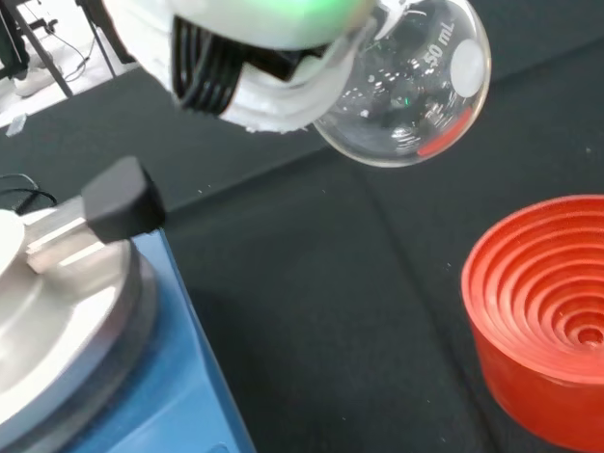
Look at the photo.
what depth is the surface at [326, 186] at
A) 233 mm
B) 420 mm
C) 759 mm
B)
Which sits closer to the camera, the surface at [345, 199] or the surface at [37, 159], in this frame?
A) the surface at [345, 199]
B) the surface at [37, 159]
A)
In the actual world, the surface at [411, 238] is how far from the surface at [37, 159]?
A) 624 mm
B) 431 mm
B)
